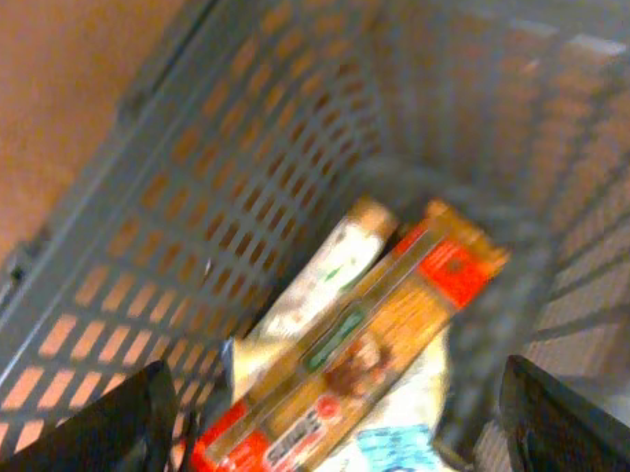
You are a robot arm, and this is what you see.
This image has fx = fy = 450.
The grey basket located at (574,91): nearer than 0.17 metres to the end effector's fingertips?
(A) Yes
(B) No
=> B
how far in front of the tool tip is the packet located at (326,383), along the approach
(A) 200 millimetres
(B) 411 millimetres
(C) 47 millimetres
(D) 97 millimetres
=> A
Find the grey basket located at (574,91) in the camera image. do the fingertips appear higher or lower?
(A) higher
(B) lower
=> B
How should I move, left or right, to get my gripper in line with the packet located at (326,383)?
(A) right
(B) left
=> B
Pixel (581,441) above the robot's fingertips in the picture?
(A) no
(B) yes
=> A
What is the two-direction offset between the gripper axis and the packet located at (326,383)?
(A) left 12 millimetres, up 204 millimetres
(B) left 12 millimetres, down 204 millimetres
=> B
